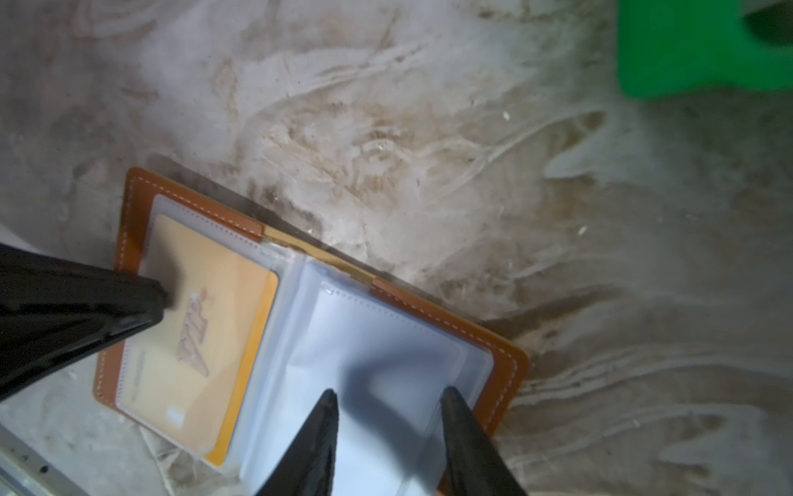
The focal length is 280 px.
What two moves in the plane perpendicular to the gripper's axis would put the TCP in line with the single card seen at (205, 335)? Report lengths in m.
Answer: left by 0.070 metres / up by 0.010 metres
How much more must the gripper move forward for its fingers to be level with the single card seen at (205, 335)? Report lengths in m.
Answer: 0.021 metres
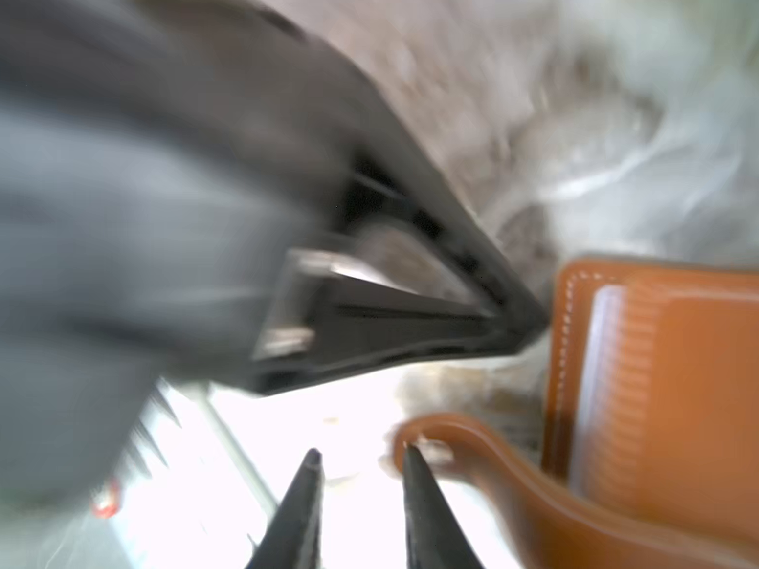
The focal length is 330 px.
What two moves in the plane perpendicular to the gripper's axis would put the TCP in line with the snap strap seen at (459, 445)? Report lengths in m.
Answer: right by 0.030 metres / up by 0.000 metres
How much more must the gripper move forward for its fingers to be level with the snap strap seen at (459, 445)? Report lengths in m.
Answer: 0.006 metres
